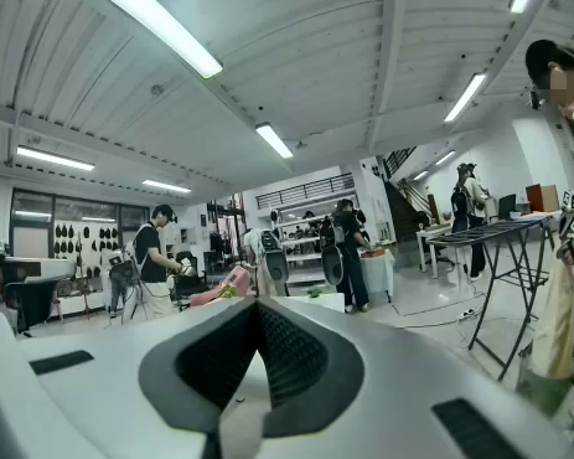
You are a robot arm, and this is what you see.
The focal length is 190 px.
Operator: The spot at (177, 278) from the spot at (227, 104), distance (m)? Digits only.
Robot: 3.13
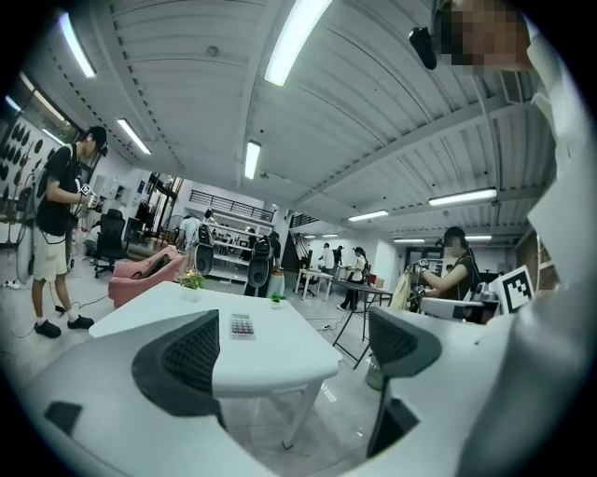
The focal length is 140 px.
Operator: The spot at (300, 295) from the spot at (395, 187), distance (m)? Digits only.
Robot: 3.68
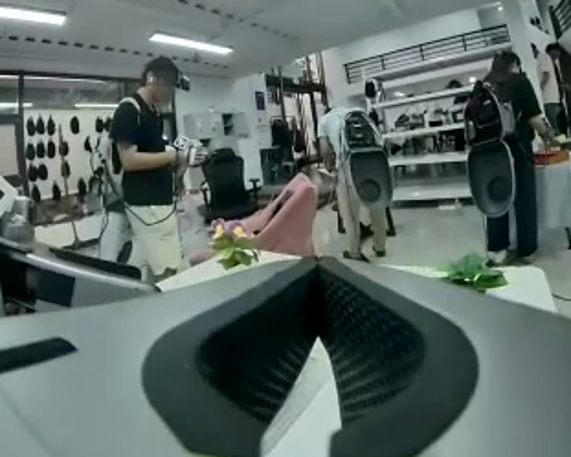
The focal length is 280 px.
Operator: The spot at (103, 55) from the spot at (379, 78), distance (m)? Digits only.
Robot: 4.45
